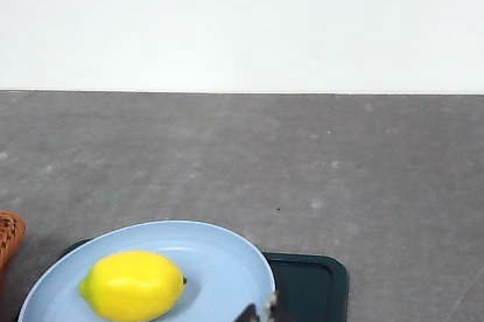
Can you estimate how wide the lemon at (131, 287) actually is in inches? No need to be exact.
Answer:
3 inches wide.
checking depth order, the black tray at (310, 281) or the lemon at (131, 287) nearer the camera?
Answer:
That would be the lemon.
